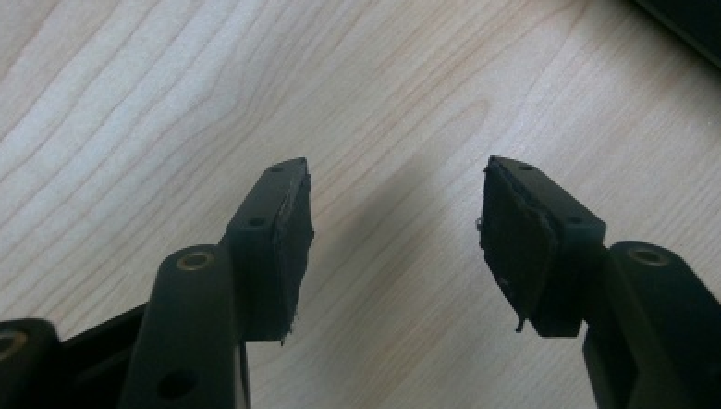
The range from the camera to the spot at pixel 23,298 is 0.132m.
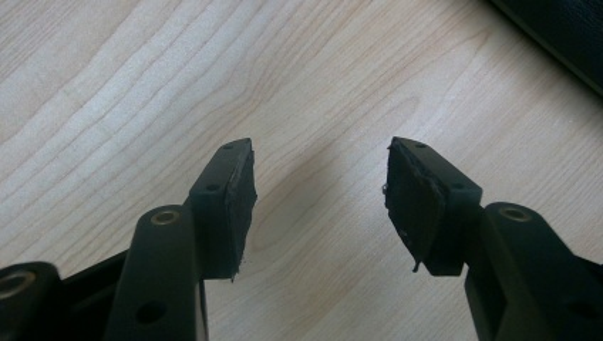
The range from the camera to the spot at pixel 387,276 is 0.151m.
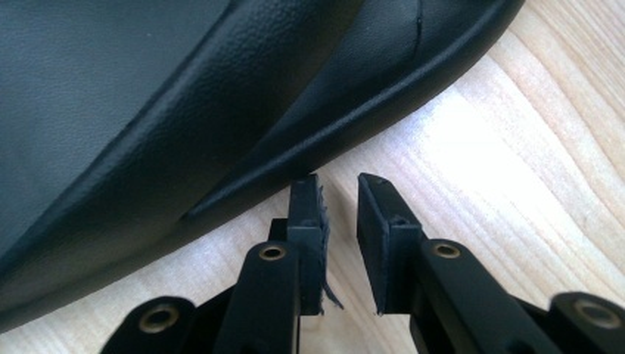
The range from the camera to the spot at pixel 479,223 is 0.119m.
